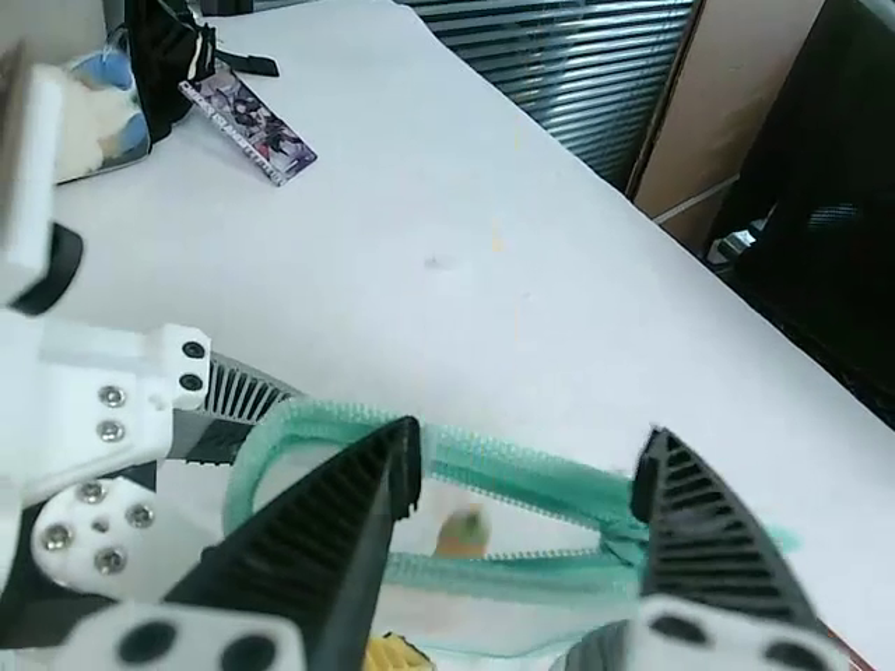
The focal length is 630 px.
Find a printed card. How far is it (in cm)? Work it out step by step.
Position in the image: (258, 123)
Edge pixels: (206, 79), (299, 173)
Apparent size = sqrt((299 - 206)^2 + (173 - 79)^2) = 132 px
Real size ≈ 9.6 cm
Distance = focal length * real size / apparent size = 630 * 9.6 / 132 = 45.8 cm
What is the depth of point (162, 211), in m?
0.438
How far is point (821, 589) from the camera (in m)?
0.372
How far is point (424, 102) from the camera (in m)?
0.602
